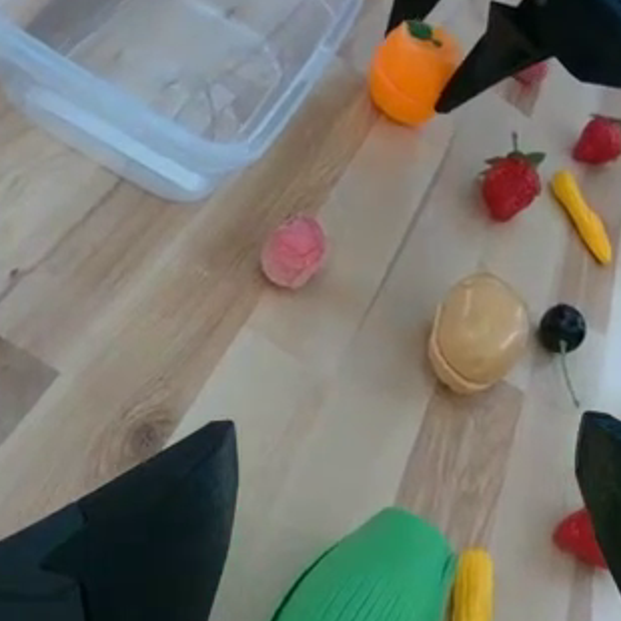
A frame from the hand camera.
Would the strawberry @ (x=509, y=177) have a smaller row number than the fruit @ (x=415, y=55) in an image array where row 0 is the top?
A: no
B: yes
A
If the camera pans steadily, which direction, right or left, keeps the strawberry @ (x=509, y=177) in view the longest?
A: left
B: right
B
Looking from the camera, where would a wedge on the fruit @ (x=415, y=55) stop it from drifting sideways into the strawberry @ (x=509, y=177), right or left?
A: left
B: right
B
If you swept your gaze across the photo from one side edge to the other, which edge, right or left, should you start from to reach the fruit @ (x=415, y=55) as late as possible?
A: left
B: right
A
